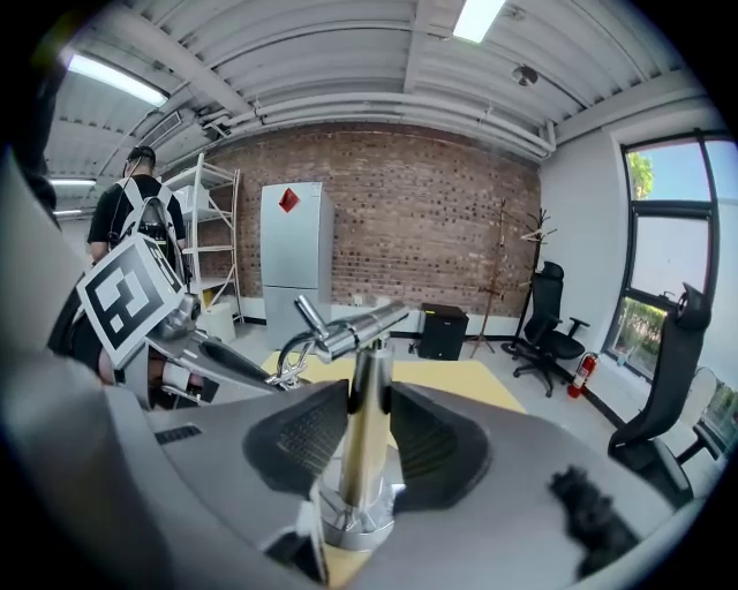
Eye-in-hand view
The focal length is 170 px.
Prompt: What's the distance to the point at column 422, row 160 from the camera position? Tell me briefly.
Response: Maybe 5.2 ft.

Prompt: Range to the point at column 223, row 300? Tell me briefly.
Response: Roughly 6.6 ft.

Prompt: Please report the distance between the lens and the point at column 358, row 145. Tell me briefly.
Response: 5.2 ft.

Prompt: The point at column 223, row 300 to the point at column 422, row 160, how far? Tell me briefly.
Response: approx 10.2 ft

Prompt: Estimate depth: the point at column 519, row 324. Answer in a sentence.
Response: It's roughly 5.8 ft from the lens.

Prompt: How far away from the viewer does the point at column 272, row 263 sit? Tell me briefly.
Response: About 4.4 ft from the camera.

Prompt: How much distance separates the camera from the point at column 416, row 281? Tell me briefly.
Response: Approximately 6.4 ft.

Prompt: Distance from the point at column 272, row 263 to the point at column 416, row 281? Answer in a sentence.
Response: It comes to 4.9 ft.

